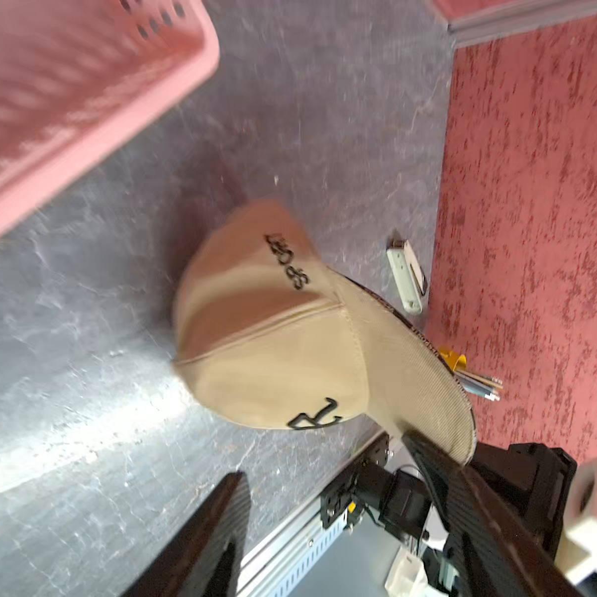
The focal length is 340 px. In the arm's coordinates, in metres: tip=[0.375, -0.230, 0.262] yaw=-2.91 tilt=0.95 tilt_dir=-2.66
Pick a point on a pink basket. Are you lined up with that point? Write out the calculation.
Pink basket: pixel (16, 88)
Where the gripper would land if lowered straight down: (67, 315)
Offset right in the image ≈ -0.003 m
Offset up in the image ≈ 0.133 m
Image right, in the arm's axes = (cos(yaw), sin(yaw)) = (cos(-2.91), sin(-2.91)) = (-0.973, -0.230)
Image up, in the arm's axes = (-sin(yaw), cos(yaw)) = (0.230, -0.973)
Move = offset right × image right + offset up × image up = -0.003 × (-0.973, -0.230) + 0.133 × (0.230, -0.973) = (0.034, -0.129) m
New position = tip + move = (0.375, -0.230) + (0.034, -0.129) = (0.409, -0.359) m
Length of the move = √(0.034² + (-0.129)²) = 0.133 m
Lined up (within 0.02 m)? 0.133 ≥ 0.02, so no
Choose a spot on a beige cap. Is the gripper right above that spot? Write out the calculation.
Beige cap: pixel (298, 353)
Where the gripper would land if lowered straight down: (67, 315)
Offset right in the image ≈ 0.081 m
Offset up in the image ≈ -0.018 m
Image right, in the arm's axes = (cos(yaw), sin(yaw)) = (cos(-2.91), sin(-2.91)) = (-0.973, -0.230)
Image up, in the arm's axes = (-sin(yaw), cos(yaw)) = (0.230, -0.973)
Move = offset right × image right + offset up × image up = 0.081 × (-0.973, -0.230) + (-0.018) × (0.230, -0.973) = (-0.083, -0.001) m
New position = tip + move = (0.375, -0.230) + (-0.083, -0.001) = (0.292, -0.231) m
Length of the move = √((-0.083)² + (-0.001)²) = 0.083 m
Lined up (within 0.02 m)? 0.083 ≥ 0.02, so no
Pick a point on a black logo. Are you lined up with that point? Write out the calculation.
Black logo: pixel (295, 424)
Where the gripper would land if lowered straight down: (67, 315)
Offset right in the image ≈ 0.085 m
Offset up in the image ≈ -0.076 m
Image right, in the arm's axes = (cos(yaw), sin(yaw)) = (cos(-2.91), sin(-2.91)) = (-0.973, -0.230)
Image up, in the arm's axes = (-sin(yaw), cos(yaw)) = (0.230, -0.973)
Move = offset right × image right + offset up × image up = 0.085 × (-0.973, -0.230) + (-0.076) × (0.230, -0.973) = (-0.100, 0.054) m
New position = tip + move = (0.375, -0.230) + (-0.100, 0.054) = (0.275, -0.176) m
Length of the move = √((-0.100)² + 0.054²) = 0.114 m
Lined up (within 0.02 m)? 0.114 ≥ 0.02, so no
